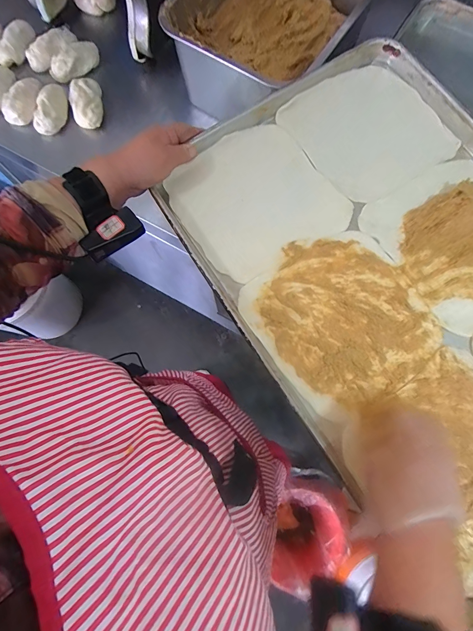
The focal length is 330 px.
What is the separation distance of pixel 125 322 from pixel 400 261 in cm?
117.8

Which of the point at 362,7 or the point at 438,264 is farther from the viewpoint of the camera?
the point at 362,7

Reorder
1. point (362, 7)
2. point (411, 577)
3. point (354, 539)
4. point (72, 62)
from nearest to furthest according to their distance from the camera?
point (411, 577)
point (354, 539)
point (362, 7)
point (72, 62)

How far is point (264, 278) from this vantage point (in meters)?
0.407

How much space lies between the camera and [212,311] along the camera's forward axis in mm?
1255

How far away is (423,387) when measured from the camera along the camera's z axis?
1.217 feet

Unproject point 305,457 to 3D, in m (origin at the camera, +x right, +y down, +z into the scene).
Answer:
(0.257, 0.524, 1.227)

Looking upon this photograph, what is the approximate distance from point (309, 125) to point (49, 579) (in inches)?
20.56

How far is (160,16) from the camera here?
518mm

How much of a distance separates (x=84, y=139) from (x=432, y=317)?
0.689 m

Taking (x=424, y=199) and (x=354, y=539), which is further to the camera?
(x=424, y=199)

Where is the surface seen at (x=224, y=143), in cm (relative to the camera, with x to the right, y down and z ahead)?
(-1.6, -23.4, 45.3)

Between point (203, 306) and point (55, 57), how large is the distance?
0.795 metres

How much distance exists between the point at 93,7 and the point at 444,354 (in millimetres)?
928

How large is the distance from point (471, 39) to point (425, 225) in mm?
367

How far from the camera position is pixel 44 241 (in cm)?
33.8

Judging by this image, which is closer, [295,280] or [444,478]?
[444,478]

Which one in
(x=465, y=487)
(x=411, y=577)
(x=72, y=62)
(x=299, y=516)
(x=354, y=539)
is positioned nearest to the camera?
(x=411, y=577)

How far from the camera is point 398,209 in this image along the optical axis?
426mm

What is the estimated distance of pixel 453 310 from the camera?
394 mm

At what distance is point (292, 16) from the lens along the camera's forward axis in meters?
0.629

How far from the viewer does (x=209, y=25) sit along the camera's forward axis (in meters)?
0.597

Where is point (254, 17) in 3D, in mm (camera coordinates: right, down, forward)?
(33, -555, 619)
